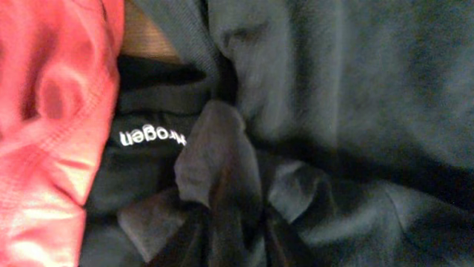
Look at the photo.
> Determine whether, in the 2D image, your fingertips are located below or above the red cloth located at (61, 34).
below
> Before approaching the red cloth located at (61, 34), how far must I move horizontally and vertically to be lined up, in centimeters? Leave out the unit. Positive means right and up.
-9.1, 6.4
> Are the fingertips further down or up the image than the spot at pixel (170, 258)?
up
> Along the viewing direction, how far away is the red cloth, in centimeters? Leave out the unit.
12.5
